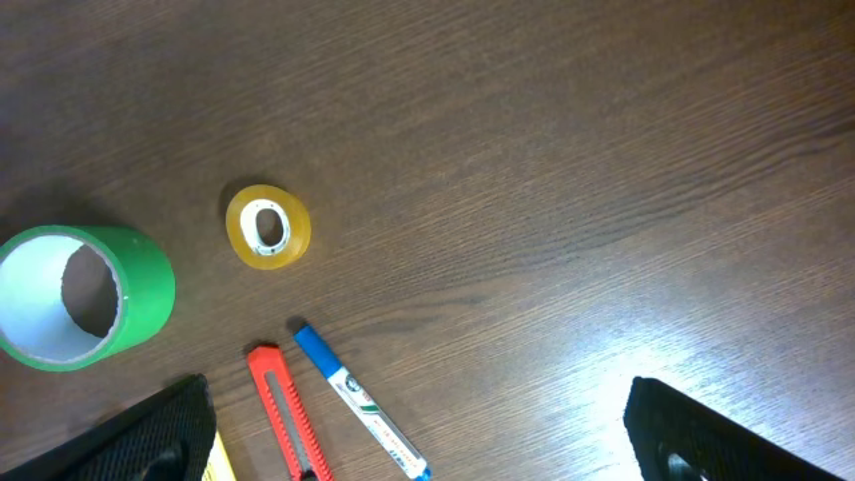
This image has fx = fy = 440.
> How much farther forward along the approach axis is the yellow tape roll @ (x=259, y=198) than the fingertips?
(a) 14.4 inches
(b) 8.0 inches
b
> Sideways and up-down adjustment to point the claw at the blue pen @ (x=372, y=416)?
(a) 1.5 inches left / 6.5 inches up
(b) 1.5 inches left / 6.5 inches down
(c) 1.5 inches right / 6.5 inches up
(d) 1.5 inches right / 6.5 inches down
b
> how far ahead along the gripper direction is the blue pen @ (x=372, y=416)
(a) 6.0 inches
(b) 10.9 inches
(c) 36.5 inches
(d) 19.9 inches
a
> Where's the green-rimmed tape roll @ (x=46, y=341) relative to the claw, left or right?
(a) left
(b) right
a
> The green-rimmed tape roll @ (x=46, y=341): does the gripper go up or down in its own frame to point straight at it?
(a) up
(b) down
b
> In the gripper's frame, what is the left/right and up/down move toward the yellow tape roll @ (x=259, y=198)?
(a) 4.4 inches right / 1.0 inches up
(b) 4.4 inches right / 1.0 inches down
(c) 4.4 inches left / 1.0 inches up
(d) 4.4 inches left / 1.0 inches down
d
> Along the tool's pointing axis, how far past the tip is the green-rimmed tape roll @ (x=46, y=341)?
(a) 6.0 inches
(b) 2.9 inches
a
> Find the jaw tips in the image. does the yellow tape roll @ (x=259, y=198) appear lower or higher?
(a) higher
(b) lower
a
